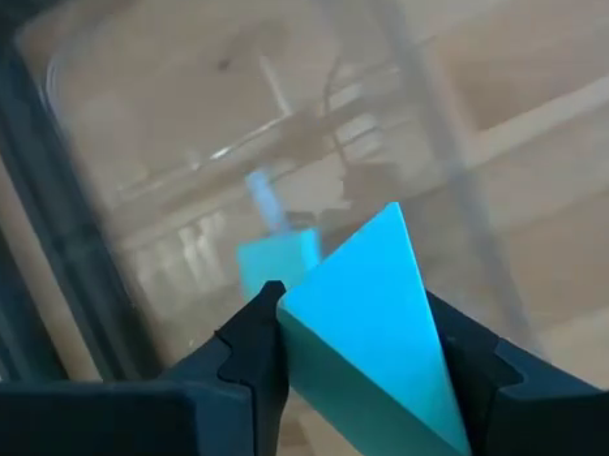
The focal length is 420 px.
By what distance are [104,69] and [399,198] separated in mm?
159

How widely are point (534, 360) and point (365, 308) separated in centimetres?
2.8

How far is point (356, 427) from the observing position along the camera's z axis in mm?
81

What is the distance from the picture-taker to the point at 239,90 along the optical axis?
0.664 feet

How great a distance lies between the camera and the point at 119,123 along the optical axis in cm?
21.3

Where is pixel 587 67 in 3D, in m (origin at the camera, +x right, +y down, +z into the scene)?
(0.121, -0.069, 0.179)

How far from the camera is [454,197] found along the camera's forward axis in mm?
191

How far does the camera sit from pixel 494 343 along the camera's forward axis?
2.84 inches

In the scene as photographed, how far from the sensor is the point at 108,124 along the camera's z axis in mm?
213

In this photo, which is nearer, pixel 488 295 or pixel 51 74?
pixel 488 295

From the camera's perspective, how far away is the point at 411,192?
194 millimetres

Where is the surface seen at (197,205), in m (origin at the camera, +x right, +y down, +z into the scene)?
(-0.053, -0.011, 0.210)

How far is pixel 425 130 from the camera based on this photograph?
0.626 ft

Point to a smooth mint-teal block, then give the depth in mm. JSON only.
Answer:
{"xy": [373, 325], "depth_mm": 75}

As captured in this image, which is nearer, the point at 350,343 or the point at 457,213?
the point at 350,343

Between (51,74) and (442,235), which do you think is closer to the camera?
(442,235)

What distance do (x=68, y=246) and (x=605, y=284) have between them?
25.3 cm

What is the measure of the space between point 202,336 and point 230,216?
0.06 meters
